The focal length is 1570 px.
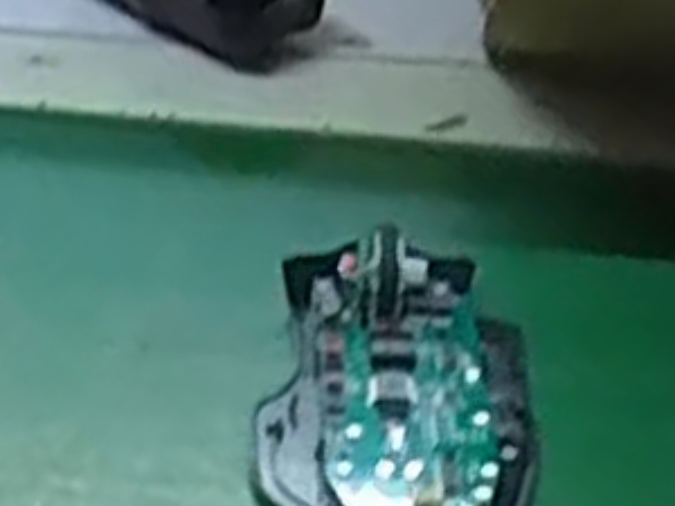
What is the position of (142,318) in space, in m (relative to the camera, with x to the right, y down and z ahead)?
(-0.059, 0.020, 0.471)

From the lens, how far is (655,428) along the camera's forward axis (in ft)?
1.430

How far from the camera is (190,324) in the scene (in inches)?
18.42

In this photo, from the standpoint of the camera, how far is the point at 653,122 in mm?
569

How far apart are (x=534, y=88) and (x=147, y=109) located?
143 millimetres

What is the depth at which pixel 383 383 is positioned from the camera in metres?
0.431

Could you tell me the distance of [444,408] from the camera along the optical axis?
42.5cm

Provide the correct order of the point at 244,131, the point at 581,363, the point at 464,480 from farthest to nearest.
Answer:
the point at 244,131 > the point at 581,363 > the point at 464,480

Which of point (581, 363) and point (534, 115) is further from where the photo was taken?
point (534, 115)

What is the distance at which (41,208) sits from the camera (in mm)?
507

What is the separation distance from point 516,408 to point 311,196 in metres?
0.119

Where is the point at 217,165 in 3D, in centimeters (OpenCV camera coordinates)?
(-4.1, -3.0, 53.4)

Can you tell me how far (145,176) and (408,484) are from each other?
6.70 inches

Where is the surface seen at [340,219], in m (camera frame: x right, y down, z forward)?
(0.001, -0.011, 0.509)

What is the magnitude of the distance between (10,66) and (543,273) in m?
0.221

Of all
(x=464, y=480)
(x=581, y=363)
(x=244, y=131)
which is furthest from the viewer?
(x=244, y=131)

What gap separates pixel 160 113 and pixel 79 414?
0.156m

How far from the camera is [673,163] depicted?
0.580m

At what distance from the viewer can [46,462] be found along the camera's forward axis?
41.6 cm

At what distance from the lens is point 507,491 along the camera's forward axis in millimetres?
407

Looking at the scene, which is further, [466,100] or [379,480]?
[466,100]

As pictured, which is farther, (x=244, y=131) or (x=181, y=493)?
(x=244, y=131)

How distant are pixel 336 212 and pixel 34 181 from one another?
0.101 m
